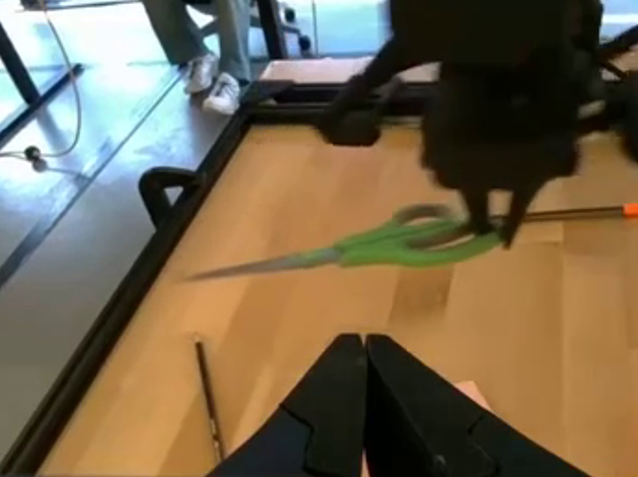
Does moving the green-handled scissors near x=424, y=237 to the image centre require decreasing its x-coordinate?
yes
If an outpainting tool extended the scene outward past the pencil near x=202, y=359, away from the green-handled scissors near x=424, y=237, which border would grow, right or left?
left
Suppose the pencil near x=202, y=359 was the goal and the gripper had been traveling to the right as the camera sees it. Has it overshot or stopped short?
overshot
